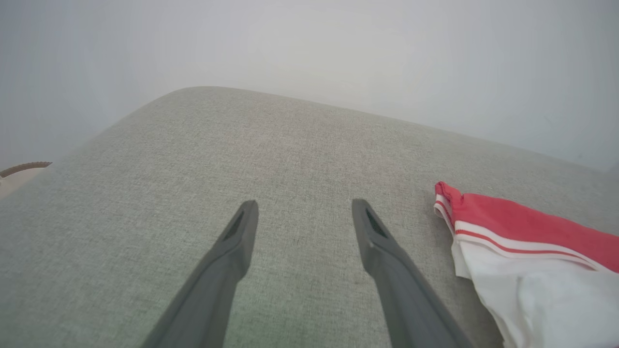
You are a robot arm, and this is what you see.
What's the distance to pixel (135, 269) from the camera position (centimeters)? Just the number.
=> 15.0
Pixel (120, 330) is how far from the camera (centimeters)? Just the number.
=> 12.6
Range to pixel (454, 170) (centimeters)? Just the number.
=> 26.7
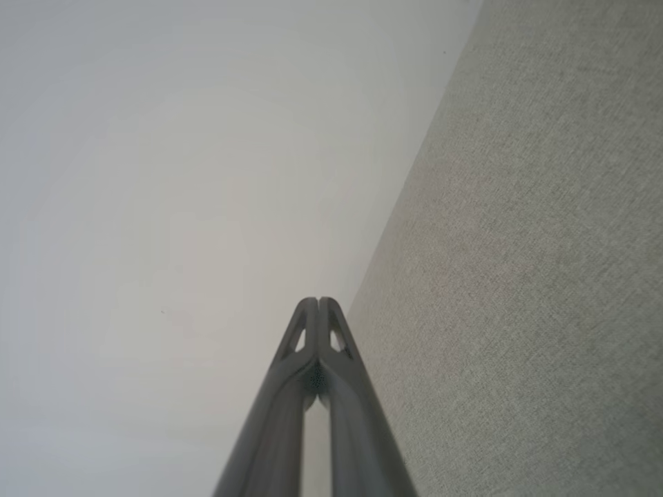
What's the distance to pixel (491, 381) from the camera position (centimeters)? Just the number.
=> 18.3
Pixel (622, 392) is how far from the camera (centimeters)? Just the number.
=> 12.5
Range to pixel (437, 229) (centimeters)? Just the number.
=> 28.4
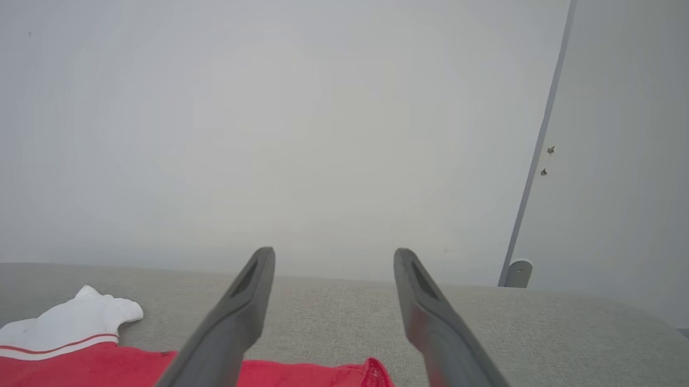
What's the distance to pixel (582, 101) from the camera position (centimeters)? Just the number.
=> 44.3
Pixel (45, 306) is how far from the camera (centimeters)? Just the number.
=> 33.7
Range to pixel (363, 205) (centimeters)? Just the number.
=> 51.7
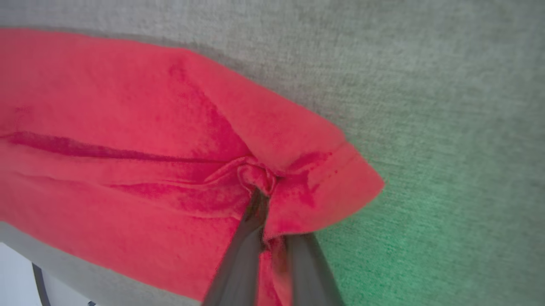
What's the distance to pixel (438, 279) from the camera position (centimeters)? Just the number.
=> 8.4
Pixel (147, 152) is how far from the camera (centimeters)? Just the number.
=> 10.1
Range to pixel (118, 131) (centimeters)? Just the number.
=> 10.2
